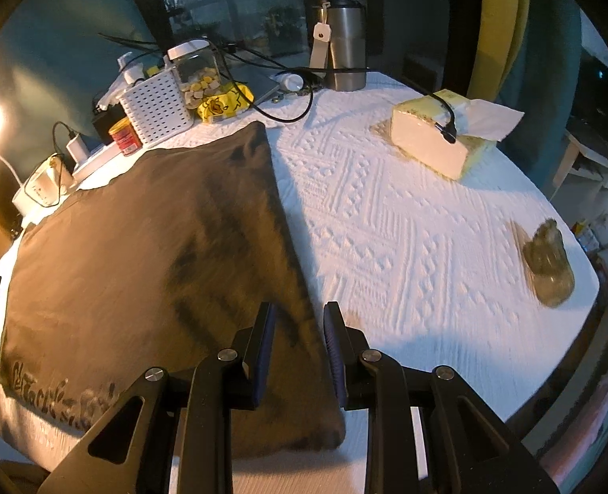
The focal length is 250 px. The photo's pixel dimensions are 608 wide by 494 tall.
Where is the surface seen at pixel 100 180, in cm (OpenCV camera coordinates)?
(-36.4, -11.9, 31.5)

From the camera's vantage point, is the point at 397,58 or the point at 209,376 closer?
the point at 209,376

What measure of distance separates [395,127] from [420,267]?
0.492 feet

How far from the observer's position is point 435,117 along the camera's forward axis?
0.183 m

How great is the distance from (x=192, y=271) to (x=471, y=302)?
0.202 metres

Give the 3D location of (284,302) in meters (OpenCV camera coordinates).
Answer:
(-0.013, 0.036, 0.156)

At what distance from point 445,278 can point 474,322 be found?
1.56 inches

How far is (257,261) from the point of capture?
0.565 ft

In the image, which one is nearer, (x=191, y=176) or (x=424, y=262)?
(x=424, y=262)

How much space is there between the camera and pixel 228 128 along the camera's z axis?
0.313 m

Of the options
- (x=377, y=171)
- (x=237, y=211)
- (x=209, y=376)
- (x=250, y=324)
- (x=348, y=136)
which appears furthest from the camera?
(x=348, y=136)

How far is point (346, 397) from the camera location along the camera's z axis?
66 millimetres

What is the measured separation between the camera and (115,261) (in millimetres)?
186

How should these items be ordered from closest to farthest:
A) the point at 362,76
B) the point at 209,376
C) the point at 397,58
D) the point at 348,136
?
the point at 209,376, the point at 348,136, the point at 362,76, the point at 397,58

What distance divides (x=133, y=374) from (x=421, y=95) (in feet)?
1.696

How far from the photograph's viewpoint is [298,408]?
116mm

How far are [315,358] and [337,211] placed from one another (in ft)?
0.385

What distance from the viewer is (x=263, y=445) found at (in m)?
0.104

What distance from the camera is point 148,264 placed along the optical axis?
174 millimetres

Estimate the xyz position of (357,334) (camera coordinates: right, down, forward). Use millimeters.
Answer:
(22, 36, 94)

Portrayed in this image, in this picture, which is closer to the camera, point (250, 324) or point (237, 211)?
point (250, 324)

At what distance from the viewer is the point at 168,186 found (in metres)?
0.223

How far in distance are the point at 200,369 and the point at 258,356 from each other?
2.1 cm
